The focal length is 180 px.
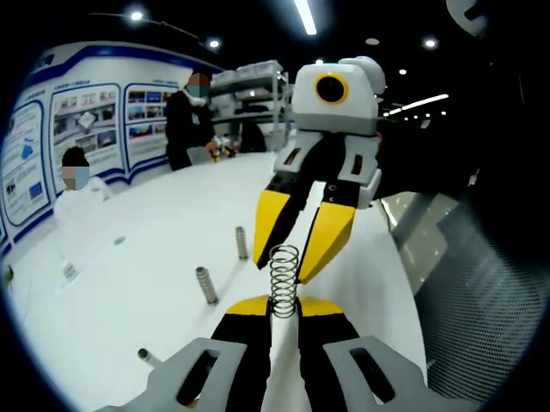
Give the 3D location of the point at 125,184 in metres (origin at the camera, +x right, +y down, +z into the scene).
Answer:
(-1.815, -0.311, 1.560)

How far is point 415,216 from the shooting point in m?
0.297

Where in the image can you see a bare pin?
[242, 243]

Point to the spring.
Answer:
[283,274]

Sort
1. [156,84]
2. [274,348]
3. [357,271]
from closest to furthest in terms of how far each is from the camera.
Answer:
[274,348] → [357,271] → [156,84]

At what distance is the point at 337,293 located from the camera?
0.216m

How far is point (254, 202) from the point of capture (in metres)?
0.518

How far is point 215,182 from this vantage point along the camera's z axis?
751mm

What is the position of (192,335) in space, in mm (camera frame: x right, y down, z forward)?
(-99, 142, 154)

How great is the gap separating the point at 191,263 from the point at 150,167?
2.332 meters

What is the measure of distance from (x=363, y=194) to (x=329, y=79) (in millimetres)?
92

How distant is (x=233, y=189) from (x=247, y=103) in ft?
11.870

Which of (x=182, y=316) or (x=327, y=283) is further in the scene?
(x=327, y=283)

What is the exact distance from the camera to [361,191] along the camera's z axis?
110mm

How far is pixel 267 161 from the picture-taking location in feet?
3.987

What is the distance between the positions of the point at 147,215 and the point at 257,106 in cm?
225.4

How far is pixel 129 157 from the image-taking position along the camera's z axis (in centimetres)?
154.6

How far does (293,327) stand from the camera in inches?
6.80

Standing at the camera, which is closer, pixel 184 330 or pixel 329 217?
pixel 329 217
